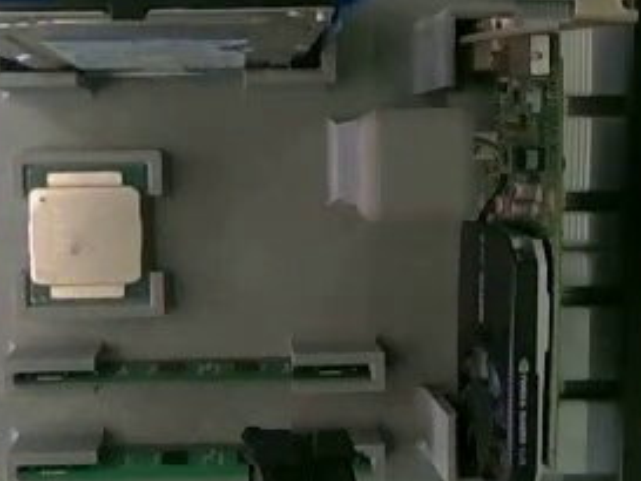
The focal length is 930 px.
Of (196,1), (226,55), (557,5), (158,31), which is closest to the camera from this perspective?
(196,1)

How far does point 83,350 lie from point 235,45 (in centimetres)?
14.9

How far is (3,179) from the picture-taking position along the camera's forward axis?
36.1 centimetres

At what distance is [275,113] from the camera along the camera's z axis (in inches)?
14.52

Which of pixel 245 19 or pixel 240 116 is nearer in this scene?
pixel 245 19

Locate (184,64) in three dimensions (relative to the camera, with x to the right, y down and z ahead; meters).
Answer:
(-0.048, -0.062, 0.320)

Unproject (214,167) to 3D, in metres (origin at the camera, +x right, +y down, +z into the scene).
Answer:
(-0.043, -0.029, 0.368)

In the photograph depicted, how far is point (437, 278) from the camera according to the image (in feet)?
1.249

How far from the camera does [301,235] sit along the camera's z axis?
374mm

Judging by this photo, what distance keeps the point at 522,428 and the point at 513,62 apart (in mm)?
122

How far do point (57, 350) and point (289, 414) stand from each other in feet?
0.315

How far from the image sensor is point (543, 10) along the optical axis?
0.386m

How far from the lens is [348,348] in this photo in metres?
0.367

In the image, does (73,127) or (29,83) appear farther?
(73,127)

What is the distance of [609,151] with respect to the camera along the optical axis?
0.392 m

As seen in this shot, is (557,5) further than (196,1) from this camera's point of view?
Yes

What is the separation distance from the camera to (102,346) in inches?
14.50

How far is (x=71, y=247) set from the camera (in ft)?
1.155

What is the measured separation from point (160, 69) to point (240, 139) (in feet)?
0.154

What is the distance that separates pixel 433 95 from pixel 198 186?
101mm

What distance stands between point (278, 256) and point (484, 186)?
0.281 ft

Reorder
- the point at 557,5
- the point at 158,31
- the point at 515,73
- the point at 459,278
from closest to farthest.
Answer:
the point at 158,31 → the point at 515,73 → the point at 459,278 → the point at 557,5

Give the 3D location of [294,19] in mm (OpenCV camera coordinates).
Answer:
(-7, -56, 231)
